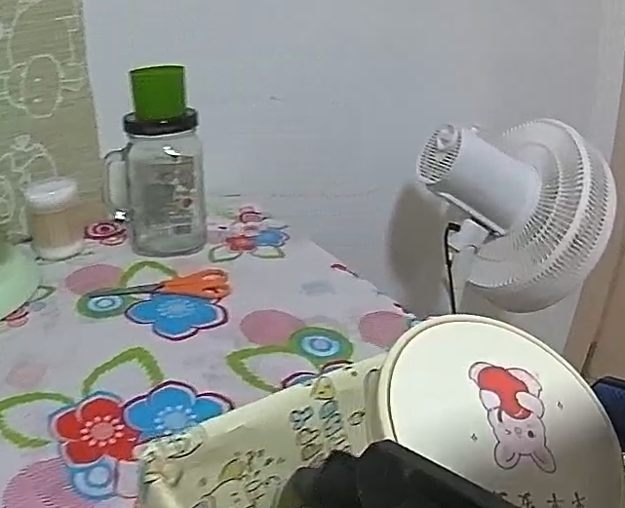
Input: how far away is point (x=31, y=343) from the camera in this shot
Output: 44.3 cm
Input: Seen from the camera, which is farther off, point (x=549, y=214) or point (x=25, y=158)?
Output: Point (x=549, y=214)
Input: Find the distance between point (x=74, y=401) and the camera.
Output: 38.2 cm
